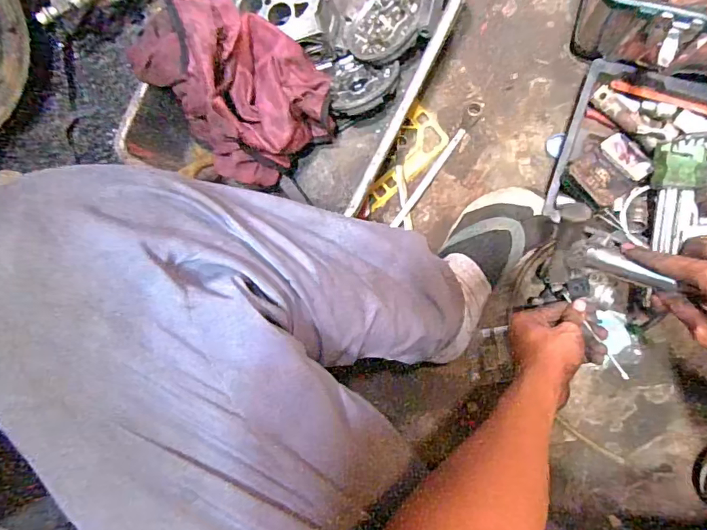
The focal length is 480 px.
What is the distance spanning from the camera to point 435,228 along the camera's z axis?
645 mm

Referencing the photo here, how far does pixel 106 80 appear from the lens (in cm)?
70.7

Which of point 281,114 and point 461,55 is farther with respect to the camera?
point 461,55

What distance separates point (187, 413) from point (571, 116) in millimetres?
575

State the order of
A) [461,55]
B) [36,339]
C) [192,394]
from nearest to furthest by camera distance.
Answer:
1. [36,339]
2. [192,394]
3. [461,55]

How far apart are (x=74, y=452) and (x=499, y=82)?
60.1 centimetres

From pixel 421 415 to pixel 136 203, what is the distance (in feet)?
1.667

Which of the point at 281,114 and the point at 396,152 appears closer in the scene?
the point at 281,114

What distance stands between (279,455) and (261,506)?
0.026 meters

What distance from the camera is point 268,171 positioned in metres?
0.601

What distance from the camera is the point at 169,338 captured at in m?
0.229

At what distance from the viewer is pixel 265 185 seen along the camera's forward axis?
1.987 ft

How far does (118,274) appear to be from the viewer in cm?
21.9

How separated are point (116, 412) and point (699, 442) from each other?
0.669 m

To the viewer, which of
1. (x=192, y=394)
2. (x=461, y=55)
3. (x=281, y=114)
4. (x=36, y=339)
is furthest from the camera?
(x=461, y=55)

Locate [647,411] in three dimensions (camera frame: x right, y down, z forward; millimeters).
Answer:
(379, 188, 588)

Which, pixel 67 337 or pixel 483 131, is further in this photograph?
pixel 483 131

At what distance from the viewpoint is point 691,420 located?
580 millimetres

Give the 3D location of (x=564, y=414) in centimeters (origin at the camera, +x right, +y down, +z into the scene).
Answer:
(28.1, 19.8, 61.3)

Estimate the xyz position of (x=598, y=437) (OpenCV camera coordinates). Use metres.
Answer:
(0.322, 0.225, 0.603)

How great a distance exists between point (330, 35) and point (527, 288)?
1.352 feet

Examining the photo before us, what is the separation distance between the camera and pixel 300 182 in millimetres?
637

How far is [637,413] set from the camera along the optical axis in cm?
59.1
